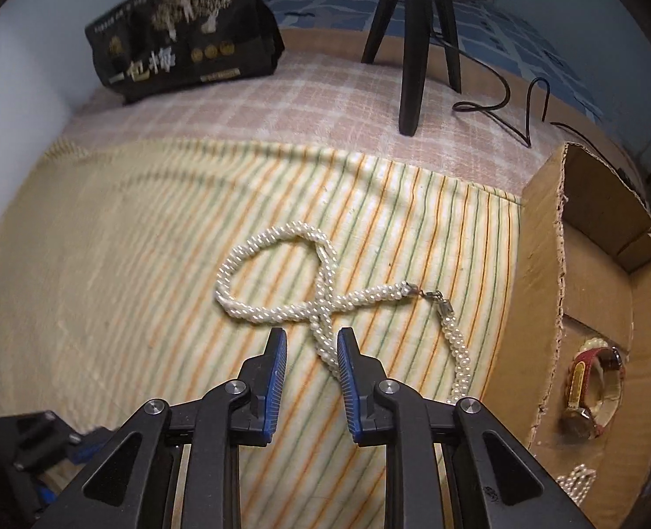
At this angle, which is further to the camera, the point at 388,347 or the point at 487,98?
the point at 487,98

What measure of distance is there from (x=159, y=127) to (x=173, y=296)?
18.6 cm

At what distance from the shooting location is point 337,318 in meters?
0.138

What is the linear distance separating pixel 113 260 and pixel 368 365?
0.190 metres

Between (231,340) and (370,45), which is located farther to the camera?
(370,45)

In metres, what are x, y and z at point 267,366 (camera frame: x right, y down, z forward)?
(-0.021, 0.037, 0.092)

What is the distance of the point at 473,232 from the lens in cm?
15.1

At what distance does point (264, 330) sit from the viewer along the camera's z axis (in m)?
0.137

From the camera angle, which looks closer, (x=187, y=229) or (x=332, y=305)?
(x=332, y=305)

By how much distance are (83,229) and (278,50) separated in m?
0.278

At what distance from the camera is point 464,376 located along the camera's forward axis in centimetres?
11.8

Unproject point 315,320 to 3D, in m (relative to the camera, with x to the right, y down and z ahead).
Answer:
(-0.005, 0.028, 0.136)

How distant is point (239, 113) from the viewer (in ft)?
0.676

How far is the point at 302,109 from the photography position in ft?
0.661

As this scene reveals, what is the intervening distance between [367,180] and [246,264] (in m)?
0.089

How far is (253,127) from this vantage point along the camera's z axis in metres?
0.195

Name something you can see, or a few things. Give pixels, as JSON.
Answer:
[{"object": "necklace", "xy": [317, 282]}]

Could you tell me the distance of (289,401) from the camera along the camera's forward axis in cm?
12.2
